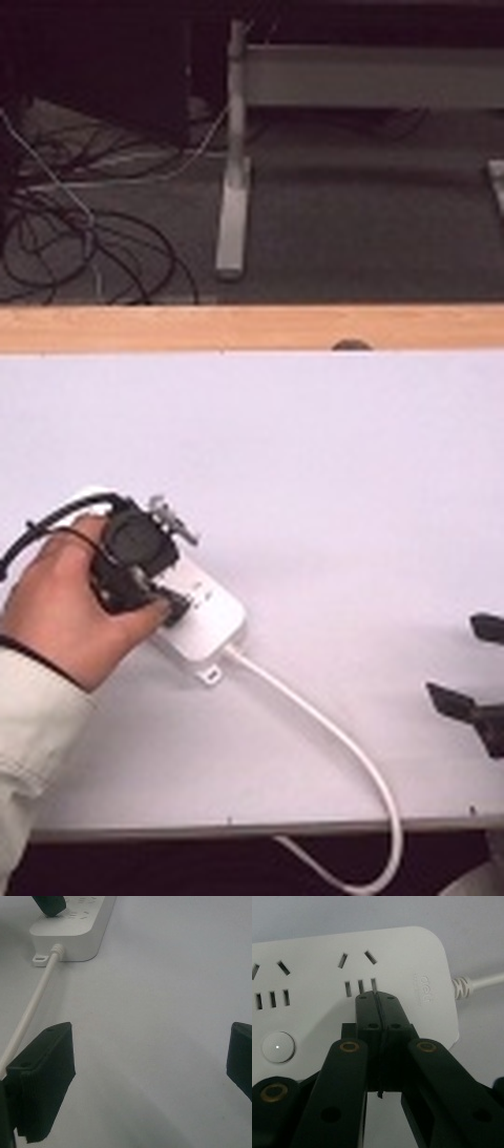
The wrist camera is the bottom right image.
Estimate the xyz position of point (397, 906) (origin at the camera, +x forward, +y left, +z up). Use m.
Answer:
(0.150, -0.012, 0.076)

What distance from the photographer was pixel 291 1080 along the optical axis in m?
0.062

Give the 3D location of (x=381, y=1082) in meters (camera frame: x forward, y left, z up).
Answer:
(0.084, -0.001, -0.022)

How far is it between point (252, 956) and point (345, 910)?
70 millimetres

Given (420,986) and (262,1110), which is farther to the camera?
(420,986)

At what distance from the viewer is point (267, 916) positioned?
135 millimetres

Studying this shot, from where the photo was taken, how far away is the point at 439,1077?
0.208 feet

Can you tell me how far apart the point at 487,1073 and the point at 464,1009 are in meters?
0.042

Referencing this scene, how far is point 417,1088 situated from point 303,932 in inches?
4.62

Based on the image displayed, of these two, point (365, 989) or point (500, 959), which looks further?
point (500, 959)

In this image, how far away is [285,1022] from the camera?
0.102 metres

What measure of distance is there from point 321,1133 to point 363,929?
0.128m

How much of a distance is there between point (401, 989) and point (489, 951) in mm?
83

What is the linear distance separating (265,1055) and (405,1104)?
6.4 centimetres

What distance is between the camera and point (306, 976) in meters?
0.106

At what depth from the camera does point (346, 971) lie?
0.110m

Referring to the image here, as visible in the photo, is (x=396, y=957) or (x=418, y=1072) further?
(x=396, y=957)

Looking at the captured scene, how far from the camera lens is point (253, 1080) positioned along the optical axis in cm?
9.7

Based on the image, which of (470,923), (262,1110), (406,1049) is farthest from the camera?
(470,923)

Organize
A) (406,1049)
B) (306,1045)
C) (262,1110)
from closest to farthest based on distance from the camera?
(262,1110), (406,1049), (306,1045)

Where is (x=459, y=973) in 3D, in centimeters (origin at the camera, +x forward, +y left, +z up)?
(15.3, -5.3, 3.2)

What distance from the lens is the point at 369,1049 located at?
8.0 centimetres

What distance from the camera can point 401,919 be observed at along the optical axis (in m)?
0.150
